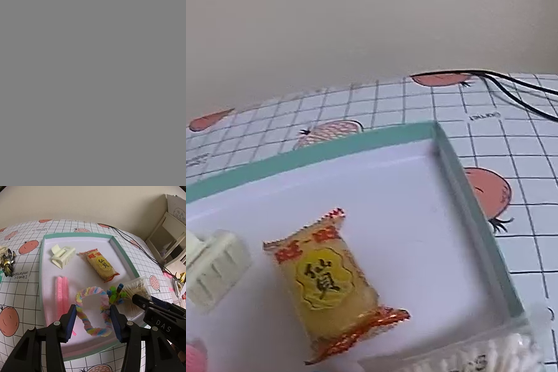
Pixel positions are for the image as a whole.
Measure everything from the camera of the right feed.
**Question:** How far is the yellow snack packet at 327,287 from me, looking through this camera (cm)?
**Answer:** 19.0 centimeters.

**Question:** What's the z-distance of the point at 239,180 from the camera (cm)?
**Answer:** 30.3 centimeters.

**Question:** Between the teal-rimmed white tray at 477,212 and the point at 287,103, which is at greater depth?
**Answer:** The point at 287,103.

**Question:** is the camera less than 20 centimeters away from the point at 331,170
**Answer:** Nope.

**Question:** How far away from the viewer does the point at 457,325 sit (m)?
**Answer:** 0.188 meters.

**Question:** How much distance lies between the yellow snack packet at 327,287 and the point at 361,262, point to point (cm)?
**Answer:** 4.7 centimeters.

